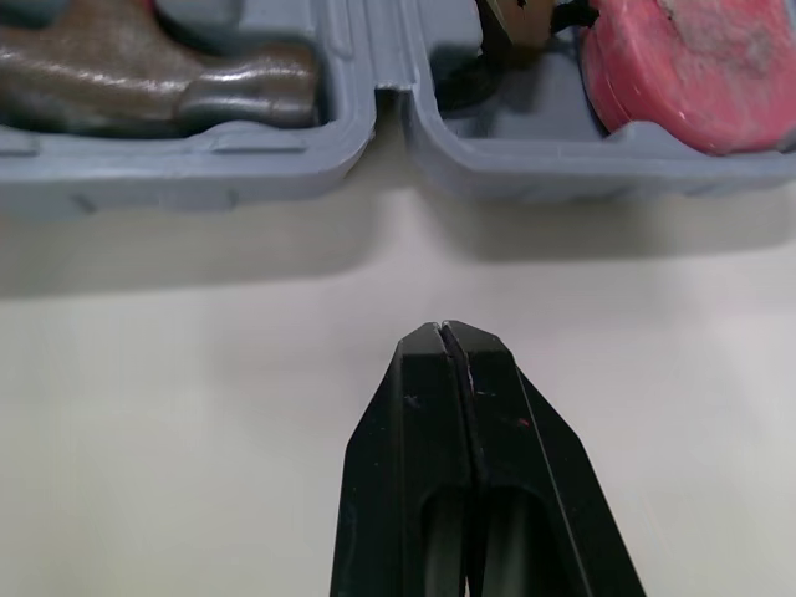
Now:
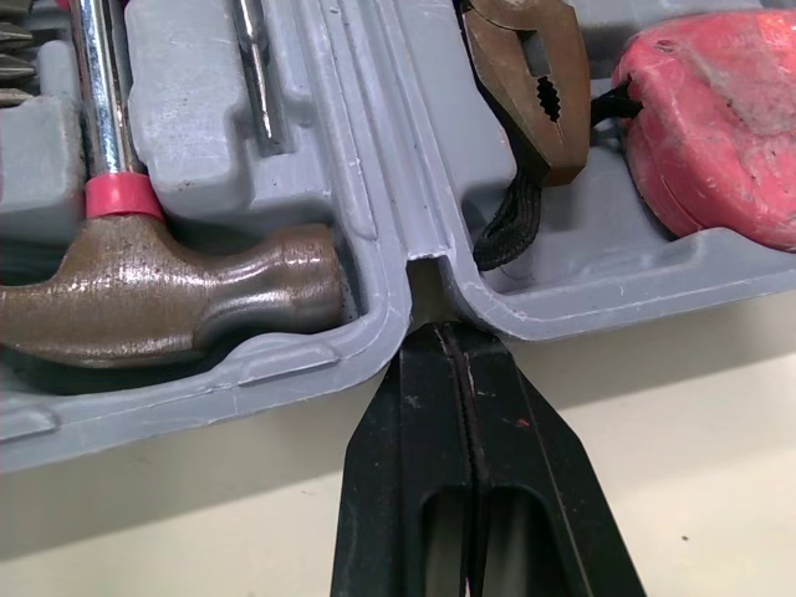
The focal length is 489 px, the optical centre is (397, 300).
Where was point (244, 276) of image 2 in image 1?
moved
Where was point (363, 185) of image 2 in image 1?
moved
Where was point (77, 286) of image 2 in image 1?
moved
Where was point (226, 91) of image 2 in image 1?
out of view
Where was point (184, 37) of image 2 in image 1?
out of view
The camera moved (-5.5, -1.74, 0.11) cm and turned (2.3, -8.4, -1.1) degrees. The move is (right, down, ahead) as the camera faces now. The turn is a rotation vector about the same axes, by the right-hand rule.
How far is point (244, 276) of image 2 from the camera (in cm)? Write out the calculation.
Same point in image 1: it moved, so can't triangulate
Estimated depth ≈ 8.2 cm
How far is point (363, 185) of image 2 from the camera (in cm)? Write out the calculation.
Same point in image 1: it moved, so can't triangulate
Estimated depth ≈ 8.4 cm
